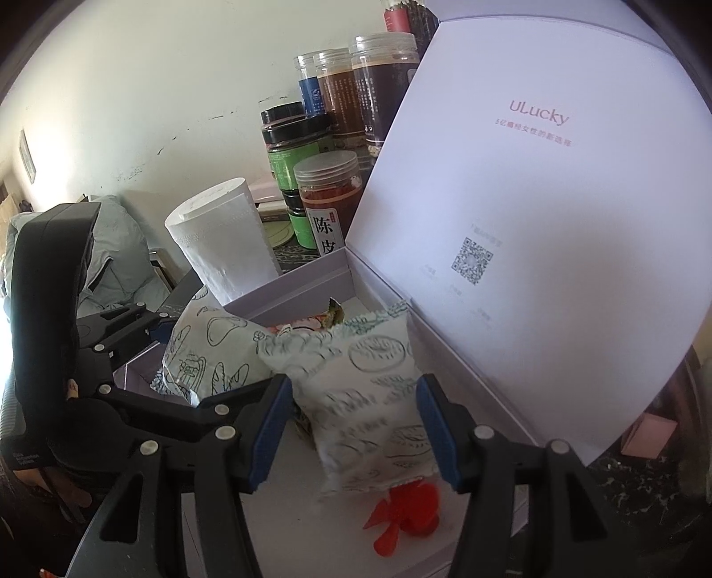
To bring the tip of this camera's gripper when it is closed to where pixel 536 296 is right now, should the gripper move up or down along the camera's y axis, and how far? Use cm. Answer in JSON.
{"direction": "up", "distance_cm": 4.1}

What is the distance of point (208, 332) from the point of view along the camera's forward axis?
0.150 meters

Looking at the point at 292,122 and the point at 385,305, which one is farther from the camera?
the point at 292,122

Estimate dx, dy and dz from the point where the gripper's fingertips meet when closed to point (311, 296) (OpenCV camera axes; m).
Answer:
(-0.037, -0.046, 0.101)

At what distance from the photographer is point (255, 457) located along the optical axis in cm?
6.6

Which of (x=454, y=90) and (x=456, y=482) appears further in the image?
(x=454, y=90)

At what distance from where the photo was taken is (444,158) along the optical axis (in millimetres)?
137

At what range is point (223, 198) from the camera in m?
0.178

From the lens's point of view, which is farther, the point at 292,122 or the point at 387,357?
the point at 292,122

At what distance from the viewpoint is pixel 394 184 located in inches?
6.76

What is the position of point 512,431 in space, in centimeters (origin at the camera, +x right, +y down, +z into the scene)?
(7.9, 6.1, 10.9)

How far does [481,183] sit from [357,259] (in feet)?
0.366

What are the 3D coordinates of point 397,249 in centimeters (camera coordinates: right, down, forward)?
(2.9, -3.8, 17.3)

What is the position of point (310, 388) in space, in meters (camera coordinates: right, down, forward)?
(-0.017, 0.032, 0.107)

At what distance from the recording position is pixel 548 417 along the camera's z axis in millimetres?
93

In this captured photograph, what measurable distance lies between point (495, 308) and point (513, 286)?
0.046 ft

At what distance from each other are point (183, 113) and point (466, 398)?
0.610 metres

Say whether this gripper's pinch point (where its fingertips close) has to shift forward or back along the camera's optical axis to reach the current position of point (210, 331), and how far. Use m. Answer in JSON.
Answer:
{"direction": "forward", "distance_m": 0.021}

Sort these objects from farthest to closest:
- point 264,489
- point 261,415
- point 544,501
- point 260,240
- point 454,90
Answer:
point 260,240 > point 264,489 > point 454,90 > point 261,415 > point 544,501

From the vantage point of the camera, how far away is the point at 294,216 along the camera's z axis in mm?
298

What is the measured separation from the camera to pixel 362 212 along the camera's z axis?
20.1 cm

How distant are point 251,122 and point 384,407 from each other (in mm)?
453

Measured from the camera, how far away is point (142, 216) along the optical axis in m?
0.593

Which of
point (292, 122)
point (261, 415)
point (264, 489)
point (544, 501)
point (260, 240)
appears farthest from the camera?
point (292, 122)

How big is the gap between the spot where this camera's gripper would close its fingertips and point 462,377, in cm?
5.9

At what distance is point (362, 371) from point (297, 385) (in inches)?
1.07

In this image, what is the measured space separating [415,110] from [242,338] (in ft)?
0.624
